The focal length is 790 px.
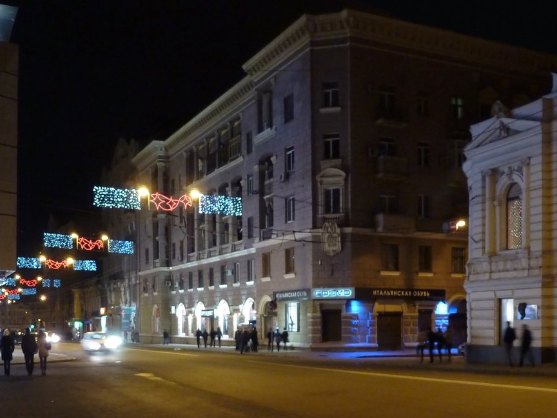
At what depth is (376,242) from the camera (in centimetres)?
4571

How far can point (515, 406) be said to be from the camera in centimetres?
1516

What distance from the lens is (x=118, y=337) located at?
5523cm

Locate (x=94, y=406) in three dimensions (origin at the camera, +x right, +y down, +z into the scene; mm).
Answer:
(-3818, 4097, 16332)

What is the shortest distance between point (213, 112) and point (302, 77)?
15386mm

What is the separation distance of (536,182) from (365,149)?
53.1 feet

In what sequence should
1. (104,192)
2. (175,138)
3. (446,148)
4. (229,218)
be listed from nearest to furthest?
(104,192) < (446,148) < (229,218) < (175,138)

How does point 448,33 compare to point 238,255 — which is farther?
point 238,255

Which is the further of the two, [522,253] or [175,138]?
[175,138]

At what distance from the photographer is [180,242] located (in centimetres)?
6886

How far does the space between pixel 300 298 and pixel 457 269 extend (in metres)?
10.3

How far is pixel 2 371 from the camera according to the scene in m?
30.2

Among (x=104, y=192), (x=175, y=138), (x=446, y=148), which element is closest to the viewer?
(x=104, y=192)

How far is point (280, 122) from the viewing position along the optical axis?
49.3 m

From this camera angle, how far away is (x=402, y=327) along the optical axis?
46.8m

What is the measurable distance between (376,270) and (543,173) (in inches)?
656

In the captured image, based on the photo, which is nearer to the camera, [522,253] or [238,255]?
[522,253]

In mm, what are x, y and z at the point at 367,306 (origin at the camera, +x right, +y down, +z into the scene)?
(5083, 5606, 45493)

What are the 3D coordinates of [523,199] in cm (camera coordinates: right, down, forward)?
(970, -40, 3155)

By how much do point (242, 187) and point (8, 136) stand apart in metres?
18.6

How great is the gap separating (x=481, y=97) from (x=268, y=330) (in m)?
20.0

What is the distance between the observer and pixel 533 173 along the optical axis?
30.8m

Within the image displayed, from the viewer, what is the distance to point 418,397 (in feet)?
56.7
